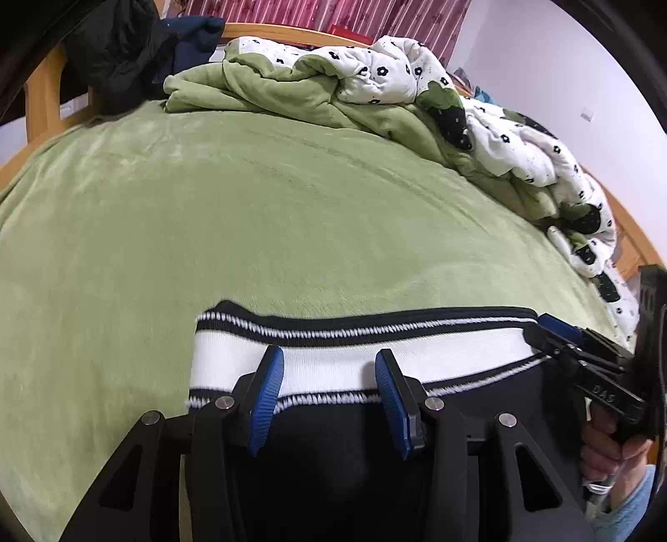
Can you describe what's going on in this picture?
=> Black gripper jaws with blue pads are positioned over a black and white piece of fabric lying on a green sheet. A hand holding a second, similar device is at the right. Behind them are a bunched-up patterned blanket, some dark clothing and a pinkish-red curtain.
the green bedspread located at (292,209) further than 6.9in from cam
=> yes
Let me check the distance from the green bedspread located at (292,209) to the spot at (145,282). Roughly is fine. Tell me briefly.
=> About 6in.
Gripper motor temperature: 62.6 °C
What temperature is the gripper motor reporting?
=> 62.6 °C
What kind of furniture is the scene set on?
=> A bed with a wooden frame
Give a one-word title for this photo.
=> Bedroom
Of the two, the green bed cover located at (250,209) and the spot at (426,197), which one is farther back? Answer in a sentence.
=> The spot at (426,197) is the more distant one.
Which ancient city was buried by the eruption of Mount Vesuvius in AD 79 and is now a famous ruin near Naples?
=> Pompeii
Based on this photo, what's the distance between the green bed cover located at (250,209) and the spot at (149,304)? Roughly is fine. Tell me briefly.
=> approx 5in
